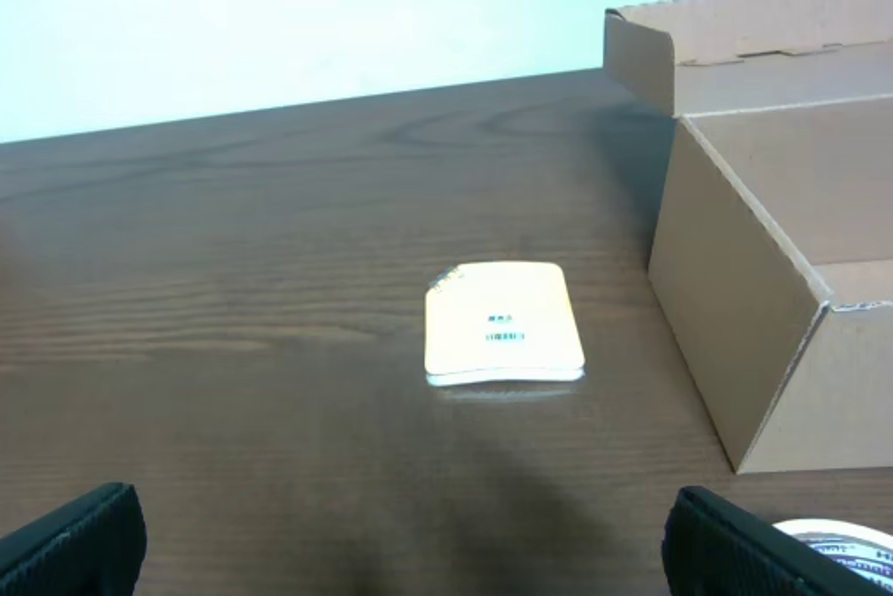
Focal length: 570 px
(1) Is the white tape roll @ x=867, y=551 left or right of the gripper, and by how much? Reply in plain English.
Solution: 0.160 m to the right, approximately.
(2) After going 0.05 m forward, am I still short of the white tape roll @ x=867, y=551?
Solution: Yes
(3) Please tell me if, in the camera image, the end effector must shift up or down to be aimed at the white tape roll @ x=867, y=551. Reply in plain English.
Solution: I'd say down.
